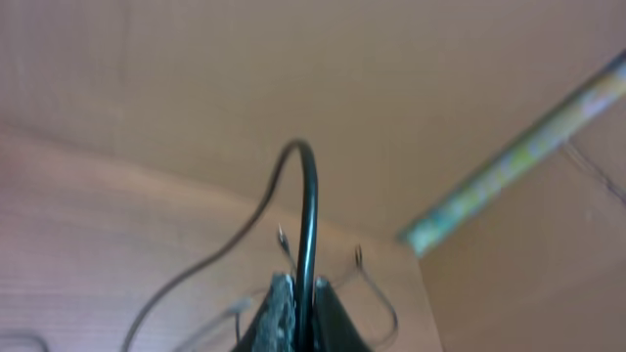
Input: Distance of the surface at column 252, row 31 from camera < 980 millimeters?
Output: yep
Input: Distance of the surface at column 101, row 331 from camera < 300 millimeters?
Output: nope
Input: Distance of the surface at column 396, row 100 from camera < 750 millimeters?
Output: yep
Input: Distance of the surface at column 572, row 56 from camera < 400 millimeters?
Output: nope
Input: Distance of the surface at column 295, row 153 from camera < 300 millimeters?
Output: nope
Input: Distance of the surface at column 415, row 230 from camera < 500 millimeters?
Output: nope
